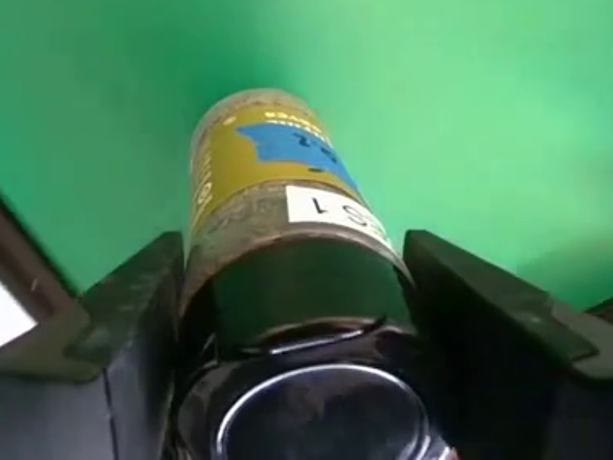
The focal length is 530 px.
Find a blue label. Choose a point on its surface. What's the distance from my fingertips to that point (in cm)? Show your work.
Where the fingertips would meet: at (305, 257), depth ≈ 10.9 cm
Blue label: at (286, 144), depth ≈ 12.1 cm
Ahead = object depth − fingertip depth = 12.1 − 10.9 = 1.2 cm
Right of the fingertips ≈ -0.3 cm
Down from the fingertips ≈ -2.4 cm
Total distance = √(ahead² + right² + down²) = √(1.2² + (-0.3)² + (-2.4)²) = 2.7 cm
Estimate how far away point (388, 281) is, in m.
0.083
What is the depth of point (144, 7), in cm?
16.9
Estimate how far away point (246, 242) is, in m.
0.090
